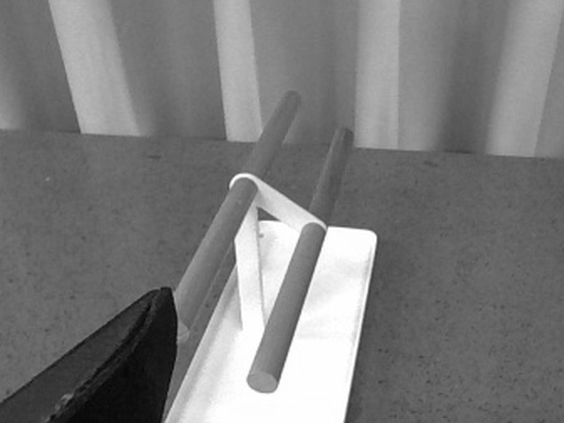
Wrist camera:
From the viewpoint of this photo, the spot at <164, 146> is 73.0 cm away.
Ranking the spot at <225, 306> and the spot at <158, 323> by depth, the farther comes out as the spot at <225, 306>.
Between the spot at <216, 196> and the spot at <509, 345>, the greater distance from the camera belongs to the spot at <216, 196>.
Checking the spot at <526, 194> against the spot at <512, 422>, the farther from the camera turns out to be the spot at <526, 194>.
